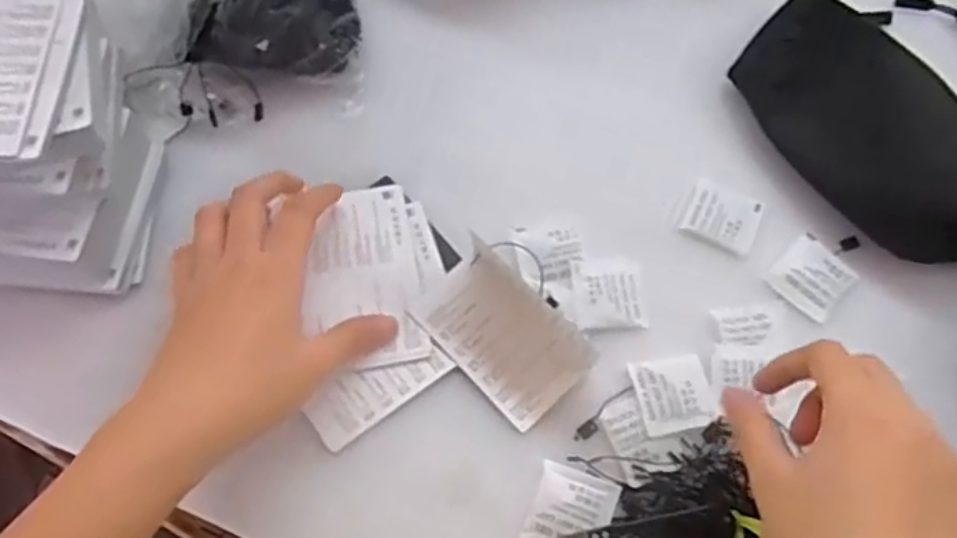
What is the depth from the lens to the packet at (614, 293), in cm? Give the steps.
Opposite edges: (572, 293), (642, 293)
Real size parallel to the image plane ≈ 3.8 cm
Size in pixels = 642 - 572 = 70 px
Focal length ≈ 780 px
Distance = focal length * real size / size in pixels = 780 * 3.8 / 70 = 42.3 cm
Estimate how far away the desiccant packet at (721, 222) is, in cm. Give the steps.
Opposite edges: (686, 202), (757, 232)
Real size parallel to the image plane ≈ 4.4 cm
Size in pixels = sqrt((757 - 686)^2 + (232 - 202)^2) = 77 px
Distance = focal length * real size / size in pixels = 780 * 4.4 / 77 = 44.6 cm
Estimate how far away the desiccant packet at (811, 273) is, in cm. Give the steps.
Opposite edges: (781, 255), (839, 300)
Real size parallel to the image plane ≈ 4.1 cm
Size in pixels = sqrt((839 - 781)^2 + (300 - 255)^2) = 73 px
Distance = focal length * real size / size in pixels = 780 * 4.1 / 73 = 43.8 cm
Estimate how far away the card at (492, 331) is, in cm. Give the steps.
Opposite edges: (447, 277), (564, 394)
Real size parallel to the image plane ≈ 8.7 cm
Size in pixels = sqrt((564 - 447)^2 + (394 - 277)^2) = 165 px
Distance = focal length * real size / size in pixels = 780 * 8.7 / 165 = 41.1 cm
